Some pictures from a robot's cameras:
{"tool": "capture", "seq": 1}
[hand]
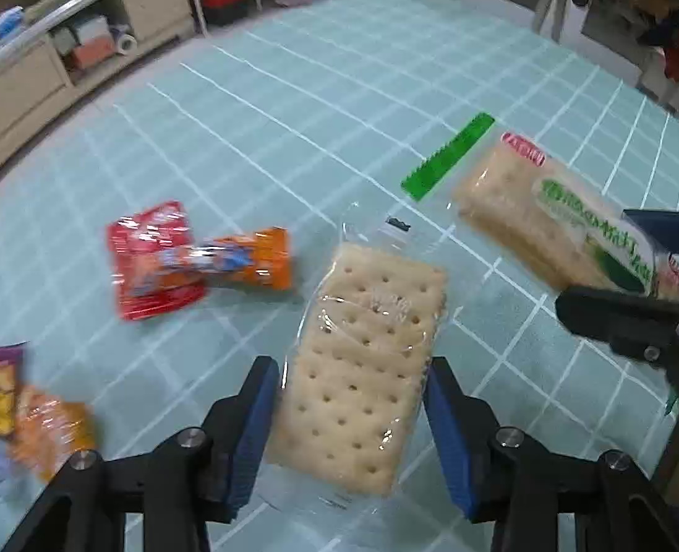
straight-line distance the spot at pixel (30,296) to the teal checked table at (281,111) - 10.7 inches
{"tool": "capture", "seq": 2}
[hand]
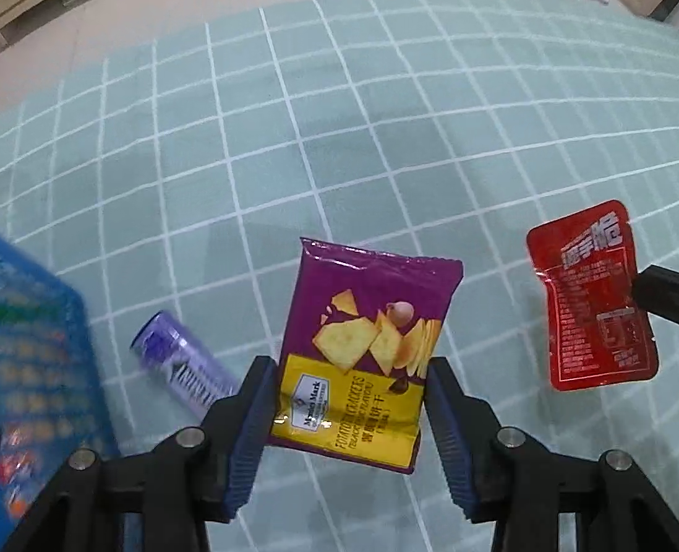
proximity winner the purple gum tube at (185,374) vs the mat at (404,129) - The purple gum tube
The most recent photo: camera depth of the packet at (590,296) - 5.5 inches
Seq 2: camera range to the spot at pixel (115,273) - 6.2 inches
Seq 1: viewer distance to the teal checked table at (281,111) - 12.3 inches
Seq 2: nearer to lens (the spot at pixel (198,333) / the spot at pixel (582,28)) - The spot at pixel (198,333)
